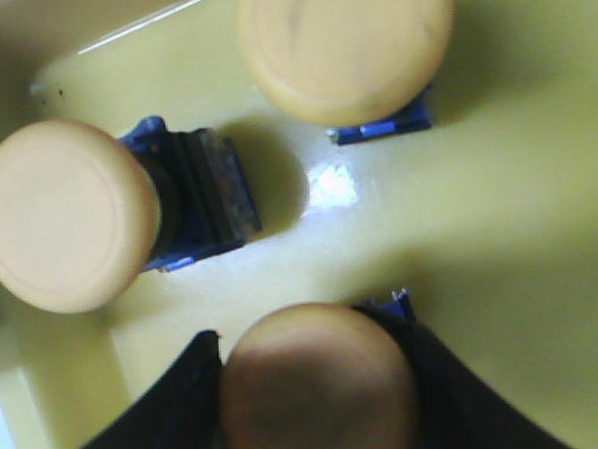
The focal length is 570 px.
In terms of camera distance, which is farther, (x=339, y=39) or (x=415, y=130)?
(x=415, y=130)

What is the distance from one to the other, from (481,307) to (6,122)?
0.164 metres

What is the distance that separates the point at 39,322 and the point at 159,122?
8.1cm

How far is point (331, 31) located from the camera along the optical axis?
0.101 metres

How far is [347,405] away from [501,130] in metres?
0.106

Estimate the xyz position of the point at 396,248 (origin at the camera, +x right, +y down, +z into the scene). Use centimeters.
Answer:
(3.0, 0.7, 17.5)

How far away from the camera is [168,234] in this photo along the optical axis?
14.1cm

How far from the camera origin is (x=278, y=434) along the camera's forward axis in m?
0.091

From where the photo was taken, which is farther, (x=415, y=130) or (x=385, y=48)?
(x=415, y=130)

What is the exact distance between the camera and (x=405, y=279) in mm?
175

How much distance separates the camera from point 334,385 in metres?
0.091

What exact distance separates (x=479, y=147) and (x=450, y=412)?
102 millimetres

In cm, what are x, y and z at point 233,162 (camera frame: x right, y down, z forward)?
(-2.1, -1.9, 17.9)

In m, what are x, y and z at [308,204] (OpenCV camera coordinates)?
(0.003, -0.006, 0.180)

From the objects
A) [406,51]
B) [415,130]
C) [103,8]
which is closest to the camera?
[406,51]

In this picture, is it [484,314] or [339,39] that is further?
[484,314]

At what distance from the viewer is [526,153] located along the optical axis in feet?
0.537

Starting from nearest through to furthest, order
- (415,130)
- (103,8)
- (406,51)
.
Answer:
(406,51), (415,130), (103,8)

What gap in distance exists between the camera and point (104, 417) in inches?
7.57

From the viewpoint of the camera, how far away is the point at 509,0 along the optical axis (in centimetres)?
16.1

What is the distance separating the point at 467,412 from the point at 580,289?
101 millimetres

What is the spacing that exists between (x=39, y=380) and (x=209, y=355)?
103 mm

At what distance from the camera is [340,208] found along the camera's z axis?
6.99 inches
